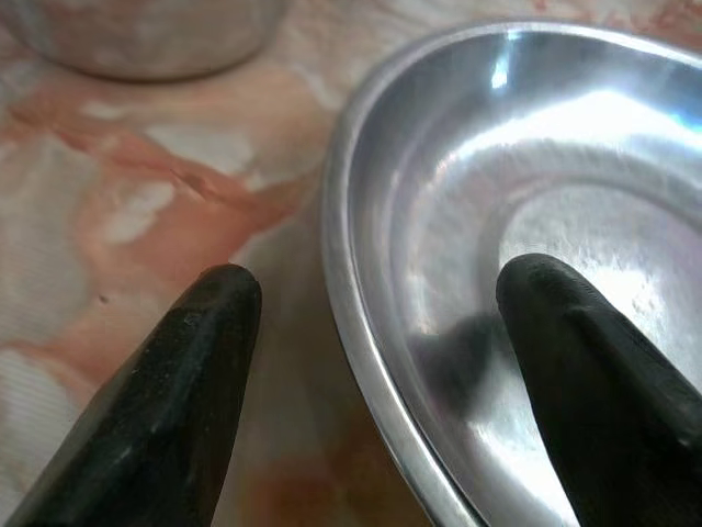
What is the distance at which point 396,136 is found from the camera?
130 millimetres

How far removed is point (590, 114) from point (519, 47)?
42mm

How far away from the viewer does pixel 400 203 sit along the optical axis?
0.13 m

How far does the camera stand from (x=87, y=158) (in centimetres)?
13.3

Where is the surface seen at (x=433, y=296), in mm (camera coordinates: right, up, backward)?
(21, -8, -120)

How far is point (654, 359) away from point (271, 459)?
7.6 cm

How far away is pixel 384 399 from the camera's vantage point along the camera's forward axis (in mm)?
76

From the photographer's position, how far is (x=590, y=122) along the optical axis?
164 millimetres

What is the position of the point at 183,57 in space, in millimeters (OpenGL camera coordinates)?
(-59, 71, -151)

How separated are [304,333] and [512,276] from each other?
0.05 m

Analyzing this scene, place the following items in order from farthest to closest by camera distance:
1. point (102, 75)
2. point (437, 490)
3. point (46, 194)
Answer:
point (102, 75), point (46, 194), point (437, 490)

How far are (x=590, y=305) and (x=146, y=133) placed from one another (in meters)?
0.14

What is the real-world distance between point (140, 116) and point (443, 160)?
0.10 m

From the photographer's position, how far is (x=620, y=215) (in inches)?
6.04

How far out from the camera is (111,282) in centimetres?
11.4

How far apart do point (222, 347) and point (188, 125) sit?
0.333 feet

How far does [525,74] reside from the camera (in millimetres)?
150

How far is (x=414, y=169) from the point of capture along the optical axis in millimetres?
138

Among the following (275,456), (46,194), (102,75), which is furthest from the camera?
(102,75)

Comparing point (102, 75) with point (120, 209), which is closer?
point (120, 209)

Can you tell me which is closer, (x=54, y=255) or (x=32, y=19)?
(x=54, y=255)

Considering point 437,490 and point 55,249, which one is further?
point 55,249

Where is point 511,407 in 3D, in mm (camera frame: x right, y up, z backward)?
(37, -34, -108)
